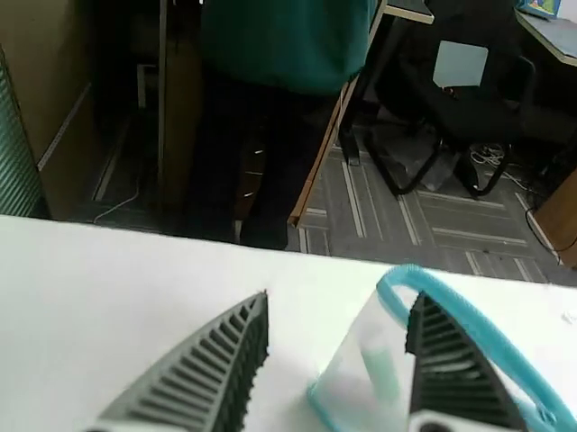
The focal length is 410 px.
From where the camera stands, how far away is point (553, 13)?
1932mm

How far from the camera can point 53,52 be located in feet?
3.37

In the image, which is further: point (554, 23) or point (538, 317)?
point (554, 23)

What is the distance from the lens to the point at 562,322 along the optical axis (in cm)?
51.1

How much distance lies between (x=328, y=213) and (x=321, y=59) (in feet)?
2.90

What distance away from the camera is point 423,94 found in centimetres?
166.9

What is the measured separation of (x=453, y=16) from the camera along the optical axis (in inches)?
66.41

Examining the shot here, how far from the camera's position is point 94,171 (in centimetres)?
146.8

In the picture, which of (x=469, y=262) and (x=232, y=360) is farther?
(x=469, y=262)

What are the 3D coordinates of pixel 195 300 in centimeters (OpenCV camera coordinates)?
(-9.4, 8.7, 40.9)

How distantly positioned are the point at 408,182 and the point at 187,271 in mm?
1633

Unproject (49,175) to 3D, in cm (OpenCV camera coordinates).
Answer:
(-64.3, -10.4, 109.9)

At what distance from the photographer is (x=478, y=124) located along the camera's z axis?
1.61m

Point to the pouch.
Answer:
(370, 361)

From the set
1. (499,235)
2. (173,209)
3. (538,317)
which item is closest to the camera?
(538,317)

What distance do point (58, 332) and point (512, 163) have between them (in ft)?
7.84

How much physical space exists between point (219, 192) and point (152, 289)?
70.4 centimetres

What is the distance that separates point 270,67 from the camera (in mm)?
831
